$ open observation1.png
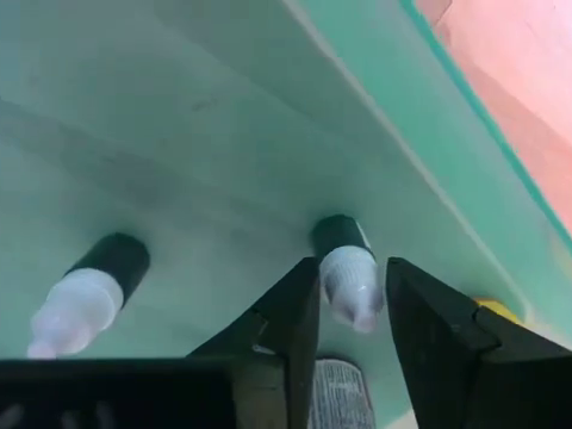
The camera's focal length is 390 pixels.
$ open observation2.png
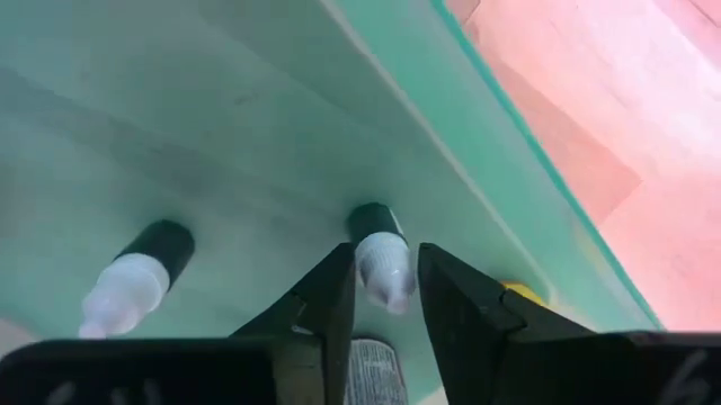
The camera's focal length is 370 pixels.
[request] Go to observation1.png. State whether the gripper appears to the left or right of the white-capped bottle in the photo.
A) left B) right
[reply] B
